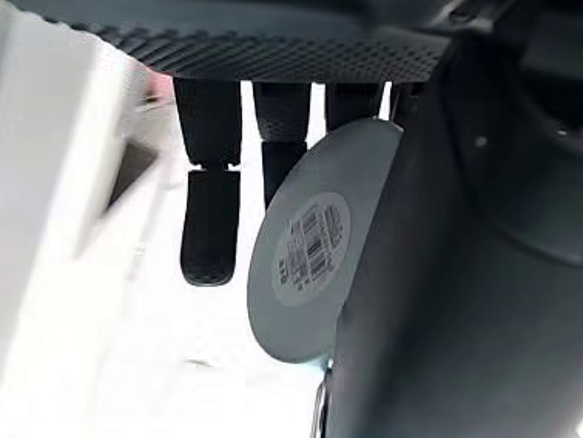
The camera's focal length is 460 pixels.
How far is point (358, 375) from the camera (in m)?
0.069
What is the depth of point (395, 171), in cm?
6.3
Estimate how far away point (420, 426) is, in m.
0.065
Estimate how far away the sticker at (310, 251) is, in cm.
12.4
